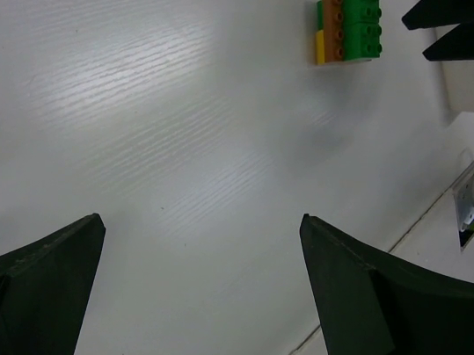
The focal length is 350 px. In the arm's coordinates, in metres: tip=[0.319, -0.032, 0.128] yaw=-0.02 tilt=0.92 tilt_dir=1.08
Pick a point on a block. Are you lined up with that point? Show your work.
Block: pixel (349, 27)
Spot straight below the gripper: (120, 195)
Offset right in the picture ~ 0.210 m
Offset up in the picture ~ 0.147 m
Picture right, in the arm's axes = (cos(yaw), sin(yaw)) = (cos(-0.02), sin(-0.02)) = (1.000, -0.020)
Picture up, in the arm's axes = (-sin(yaw), cos(yaw)) = (0.020, 1.000)
Move = offset right * picture right + offset up * picture up = 0.210 * (1.000, -0.020) + 0.147 * (0.020, 1.000) = (0.213, 0.143) m
Goal = tip + move = (0.319, -0.032) + (0.213, 0.143) = (0.532, 0.111) m
Distance to move = sqrt(0.213**2 + 0.143**2) = 0.257 m
Lined up (within 0.02 m)? 0.257 >= 0.02, so no
